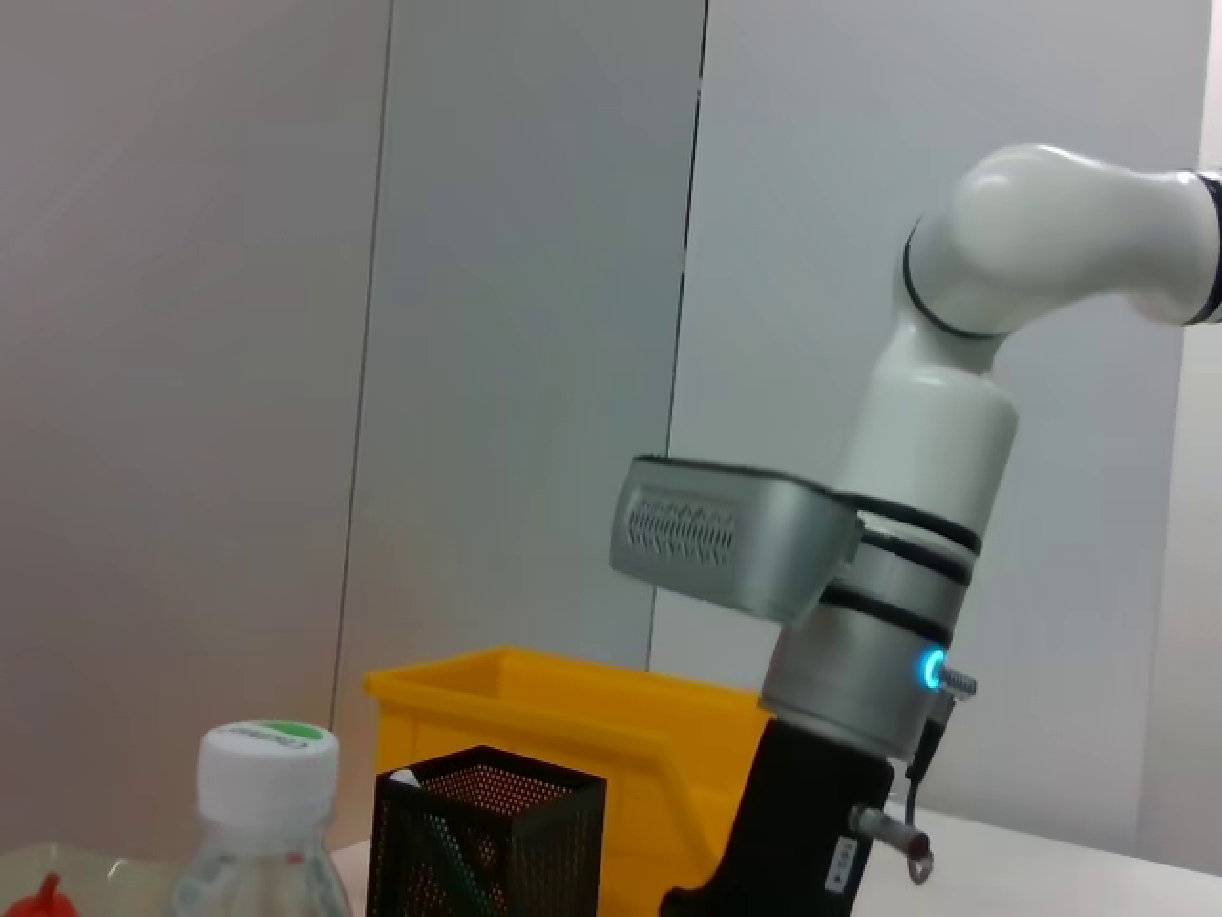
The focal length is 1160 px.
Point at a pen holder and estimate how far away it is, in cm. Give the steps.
Location: (482, 841)
Edges: (373, 831), (604, 831)
Span in pixels = 604 - 373 = 231 px
Real span ≈ 9.8 cm
Distance = focal length · real span / span in pixels = 1160 · 9.8 / 231 = 49.2 cm
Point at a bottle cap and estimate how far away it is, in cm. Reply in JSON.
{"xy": [270, 767], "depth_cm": 27.0}
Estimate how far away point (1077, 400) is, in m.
0.89
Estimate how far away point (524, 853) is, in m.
0.46
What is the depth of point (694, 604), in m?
1.02
